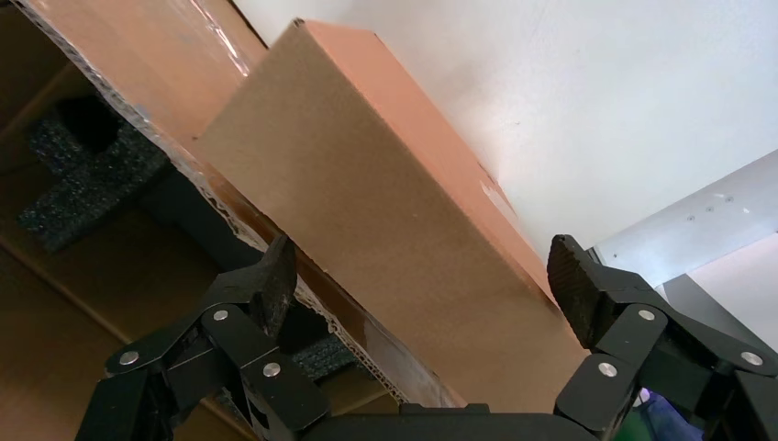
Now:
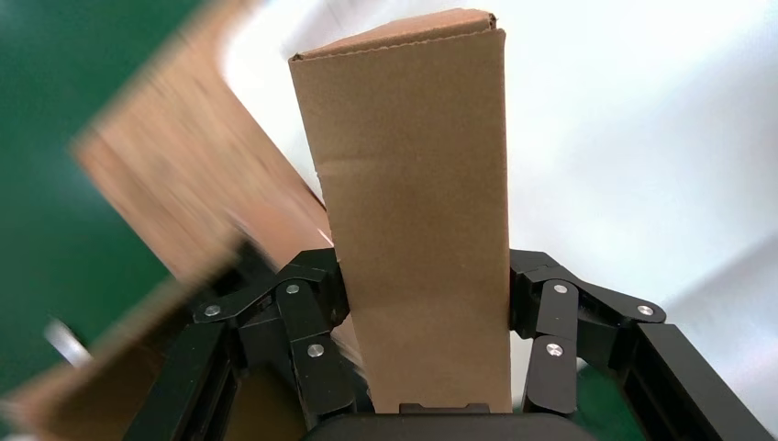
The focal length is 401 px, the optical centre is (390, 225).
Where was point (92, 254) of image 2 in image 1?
out of view
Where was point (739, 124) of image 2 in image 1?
out of view
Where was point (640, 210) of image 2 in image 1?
[694, 55]
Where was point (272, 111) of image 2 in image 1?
out of view
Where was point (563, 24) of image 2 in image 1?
out of view
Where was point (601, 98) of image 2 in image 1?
out of view
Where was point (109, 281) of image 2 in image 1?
out of view
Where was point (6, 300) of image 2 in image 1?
out of view
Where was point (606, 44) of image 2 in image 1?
out of view
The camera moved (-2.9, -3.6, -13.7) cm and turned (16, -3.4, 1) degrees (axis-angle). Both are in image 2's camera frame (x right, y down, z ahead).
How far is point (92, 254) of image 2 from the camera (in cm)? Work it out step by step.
Same point in image 1: out of view, so can't triangulate
Estimated depth ≈ 52.5 cm
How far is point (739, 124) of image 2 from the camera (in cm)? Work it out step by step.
Same point in image 1: out of view, so can't triangulate
Estimated depth ≈ 46.2 cm
